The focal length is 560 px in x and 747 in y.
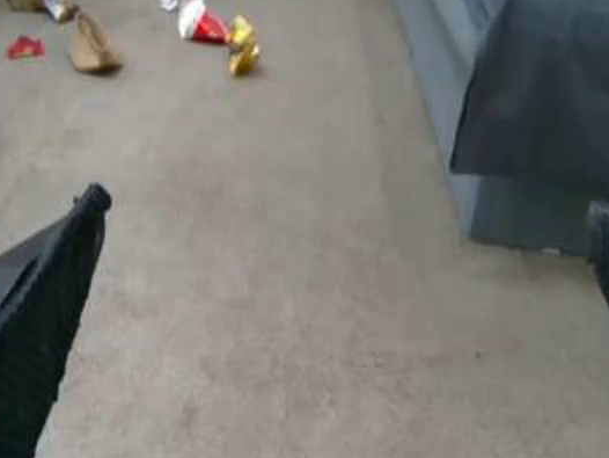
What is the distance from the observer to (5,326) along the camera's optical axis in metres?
0.078

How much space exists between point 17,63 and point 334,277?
2.745 feet

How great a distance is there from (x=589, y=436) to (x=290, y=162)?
1.810 feet

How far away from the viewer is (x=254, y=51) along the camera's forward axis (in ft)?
4.045

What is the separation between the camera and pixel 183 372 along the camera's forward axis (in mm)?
590

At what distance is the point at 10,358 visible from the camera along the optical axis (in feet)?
0.259

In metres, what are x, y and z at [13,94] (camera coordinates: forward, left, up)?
(1.061, 0.549, 0.190)

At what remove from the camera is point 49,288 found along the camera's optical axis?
0.090 m

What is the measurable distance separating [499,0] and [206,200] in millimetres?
449

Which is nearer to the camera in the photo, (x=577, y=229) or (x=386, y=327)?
(x=386, y=327)

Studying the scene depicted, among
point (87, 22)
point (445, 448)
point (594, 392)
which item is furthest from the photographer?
point (87, 22)

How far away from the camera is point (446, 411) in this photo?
0.564 metres

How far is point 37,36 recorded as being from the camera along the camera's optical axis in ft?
4.260

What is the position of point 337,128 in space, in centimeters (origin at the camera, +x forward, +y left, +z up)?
(105.3, -6.1, 14.1)

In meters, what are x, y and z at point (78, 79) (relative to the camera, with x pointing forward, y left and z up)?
(1.137, 0.456, 0.226)

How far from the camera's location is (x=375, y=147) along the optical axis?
3.265 ft

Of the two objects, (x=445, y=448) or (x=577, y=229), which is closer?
(x=445, y=448)

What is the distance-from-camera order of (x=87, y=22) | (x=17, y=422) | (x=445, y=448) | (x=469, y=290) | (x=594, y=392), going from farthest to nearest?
(x=87, y=22) > (x=469, y=290) > (x=594, y=392) > (x=445, y=448) > (x=17, y=422)

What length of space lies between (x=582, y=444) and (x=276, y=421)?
0.965ft

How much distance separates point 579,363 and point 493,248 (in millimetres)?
190

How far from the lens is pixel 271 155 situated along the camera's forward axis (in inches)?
37.53

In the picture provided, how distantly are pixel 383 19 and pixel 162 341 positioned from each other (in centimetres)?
116.6

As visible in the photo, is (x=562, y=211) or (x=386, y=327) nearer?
(x=386, y=327)
